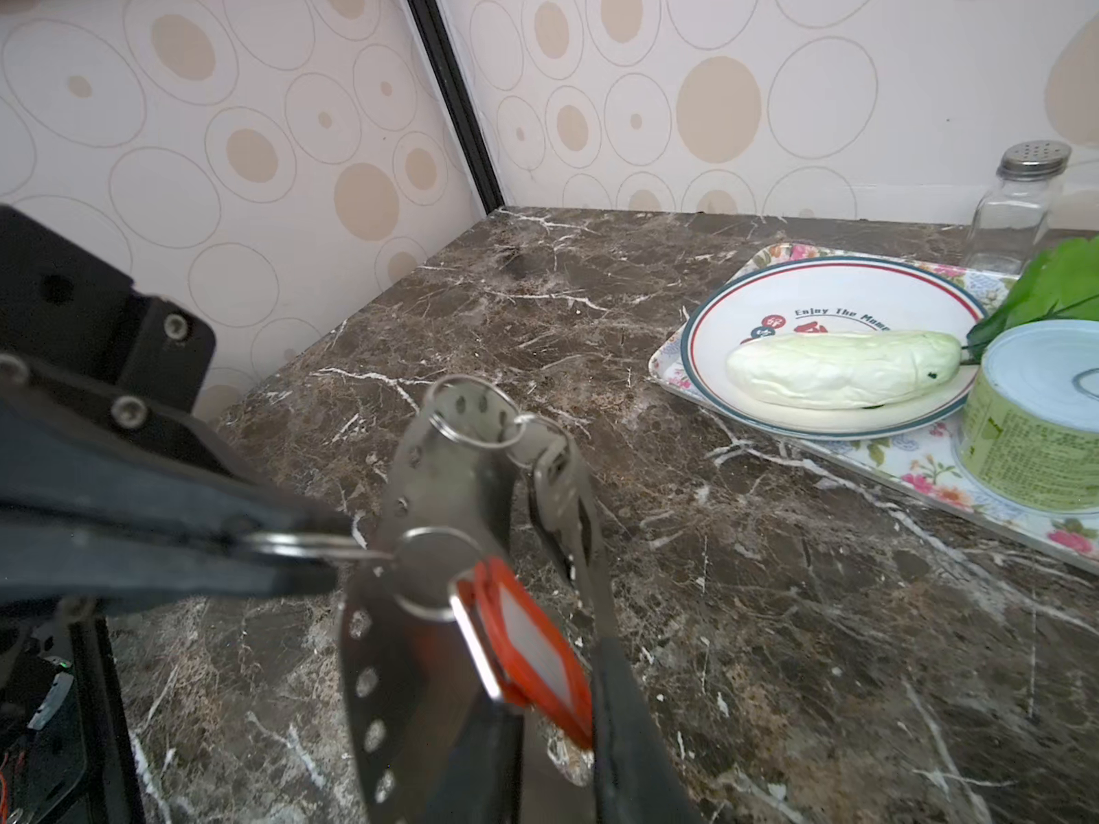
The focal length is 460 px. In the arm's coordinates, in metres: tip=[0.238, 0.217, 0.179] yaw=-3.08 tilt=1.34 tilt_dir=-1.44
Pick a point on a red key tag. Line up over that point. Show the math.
Red key tag: pixel (529, 646)
Where the gripper would land: (559, 672)
Error right in the picture ≈ 0.000 m
Error up in the picture ≈ -0.002 m
Picture right, in the arm's axes = (cos(yaw), sin(yaw)) = (cos(-3.08), sin(-3.08)) = (-0.998, -0.062)
Picture up, in the arm's axes = (-sin(yaw), cos(yaw)) = (0.062, -0.998)
Move = error right × picture right + error up × picture up = 0.000 × (-0.998, -0.062) + (-0.002) × (0.062, -0.998) = (0.000, 0.002) m
New position = tip + move = (0.238, 0.217) + (0.000, 0.002) = (0.238, 0.219) m
Length of the move = √(0.000² + 0.002²) = 0.002 m
Lined up already (within 0.02 m)? 0.002 < 0.02, so yes
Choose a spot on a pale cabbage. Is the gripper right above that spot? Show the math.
Pale cabbage: pixel (840, 366)
Where the gripper would land: (559, 672)
Error right in the picture ≈ 0.149 m
Error up in the picture ≈ 0.195 m
Picture right, in the arm's axes = (cos(yaw), sin(yaw)) = (cos(-3.08), sin(-3.08)) = (-0.998, -0.062)
Picture up, in the arm's axes = (-sin(yaw), cos(yaw)) = (0.062, -0.998)
Move = error right × picture right + error up × picture up = 0.149 × (-0.998, -0.062) + 0.195 × (0.062, -0.998) = (-0.137, -0.204) m
New position = tip + move = (0.238, 0.217) + (-0.137, -0.204) = (0.101, 0.013) m
Length of the move = √((-0.137)² + (-0.204)²) = 0.246 m
Lined up (within 0.02 m)? 0.246 ≥ 0.02, so no
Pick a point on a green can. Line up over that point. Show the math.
Green can: pixel (1075, 413)
Where the gripper would land: (559, 672)
Error right in the picture ≈ 0.217 m
Error up in the picture ≈ 0.122 m
Picture right, in the arm's axes = (cos(yaw), sin(yaw)) = (cos(-3.08), sin(-3.08)) = (-0.998, -0.062)
Picture up, in the arm's axes = (-sin(yaw), cos(yaw)) = (0.062, -0.998)
Move = error right × picture right + error up × picture up = 0.217 × (-0.998, -0.062) + 0.122 × (0.062, -0.998) = (-0.209, -0.135) m
New position = tip + move = (0.238, 0.217) + (-0.209, -0.135) = (0.029, 0.082) m
Length of the move = √((-0.209)² + (-0.135)²) = 0.249 m
Lined up already (within 0.02 m)? 0.249 ≥ 0.02, so no
